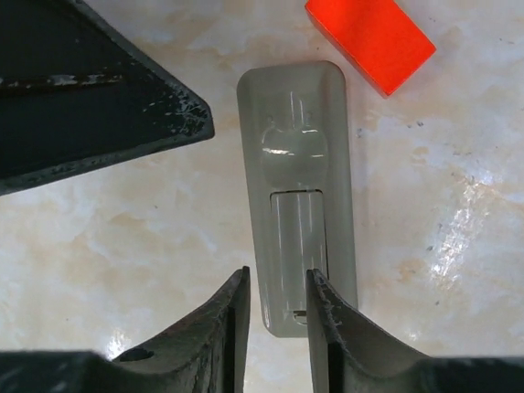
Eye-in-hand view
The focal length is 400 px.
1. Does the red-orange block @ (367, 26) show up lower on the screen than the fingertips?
No.
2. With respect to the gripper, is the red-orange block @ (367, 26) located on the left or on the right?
Right.
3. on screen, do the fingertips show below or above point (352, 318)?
Above.
